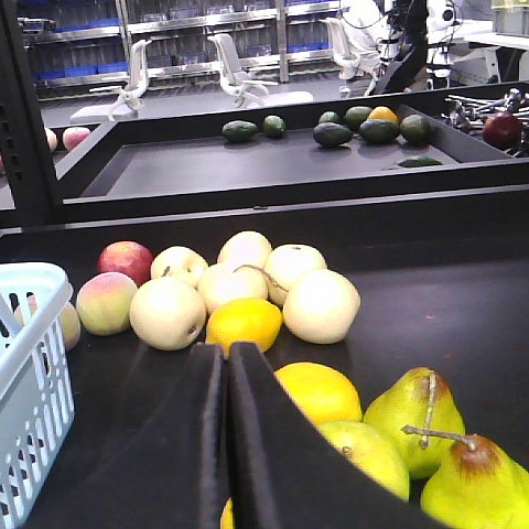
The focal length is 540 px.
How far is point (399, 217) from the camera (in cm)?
80.7
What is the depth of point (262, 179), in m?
1.182
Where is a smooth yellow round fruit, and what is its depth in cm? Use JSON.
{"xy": [244, 319], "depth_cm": 57.5}
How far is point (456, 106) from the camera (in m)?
1.478
